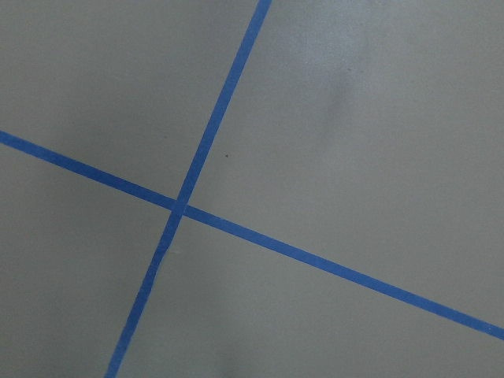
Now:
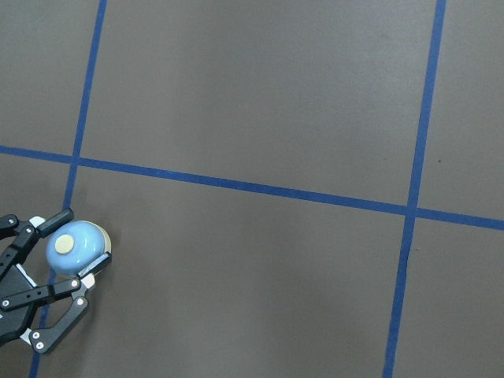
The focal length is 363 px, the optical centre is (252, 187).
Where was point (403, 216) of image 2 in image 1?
[169, 212]
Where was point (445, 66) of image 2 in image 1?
[264, 43]
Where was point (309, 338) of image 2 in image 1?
[24, 331]
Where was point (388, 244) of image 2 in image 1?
[143, 240]
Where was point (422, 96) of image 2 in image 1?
[228, 72]
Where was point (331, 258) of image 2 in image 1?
[71, 243]
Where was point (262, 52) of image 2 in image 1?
out of view
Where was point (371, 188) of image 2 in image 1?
[139, 169]
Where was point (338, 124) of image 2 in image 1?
[118, 78]
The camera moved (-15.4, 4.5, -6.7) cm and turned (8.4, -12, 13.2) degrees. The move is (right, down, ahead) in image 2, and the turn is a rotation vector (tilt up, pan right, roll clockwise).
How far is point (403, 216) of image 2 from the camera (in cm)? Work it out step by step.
Match in image 1: (169, 212)
Lens distortion: small
Corrected for the turn = (169, 212) rotated by (-8.4, 12, -13.2) degrees = (259, 275)
Parallax in x = 259 − 403 = -144 px
Pixels from centre = 259 − 252 = 7 px
Depth = (focal length × move right − pixels from centre × move ahead) / parallax = (363 × (-15.4) − 7 × (-6.7)) / (-144) = (-5590.2 − (-46.9)) / (-144) = -5543.3 / (-144) = 38.5 cm
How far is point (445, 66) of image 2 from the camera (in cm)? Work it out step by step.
Match in image 1: (264, 43)
Lens distortion: small
Corrected for the turn = (264, 43) rotated by (-8.4, 12, -13.2) degrees = (312, 92)
Parallax in x = 312 − 445 = -133 px
Pixels from centre = 312 − 252 = 60 px
Depth = (focal length × move right − pixels from centre × move ahead) / parallax = (363 × (-15.4) − 60 × (-6.7)) / (-133) = (-5590.2 − (-402)) / (-133) = -5188.2 / (-133) = 39.0 cm
